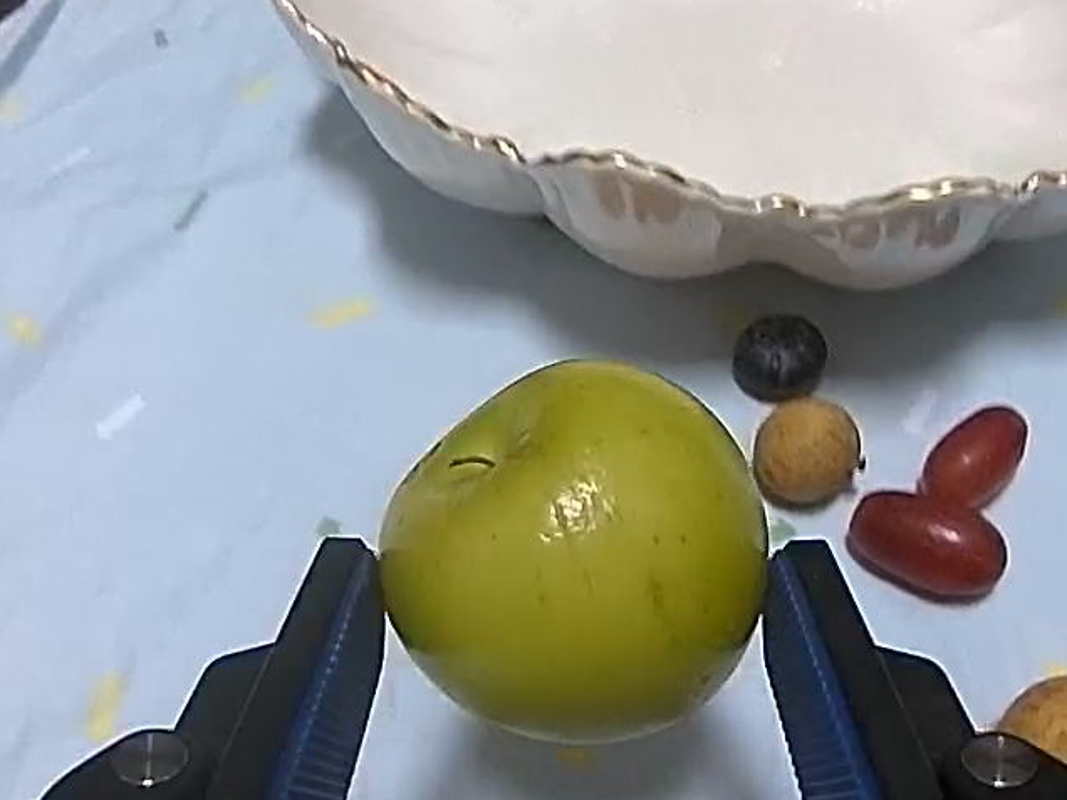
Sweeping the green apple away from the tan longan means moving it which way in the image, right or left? Left
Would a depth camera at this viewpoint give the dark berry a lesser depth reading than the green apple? No
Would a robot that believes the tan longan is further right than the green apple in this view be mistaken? No
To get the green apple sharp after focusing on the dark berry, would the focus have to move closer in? Yes
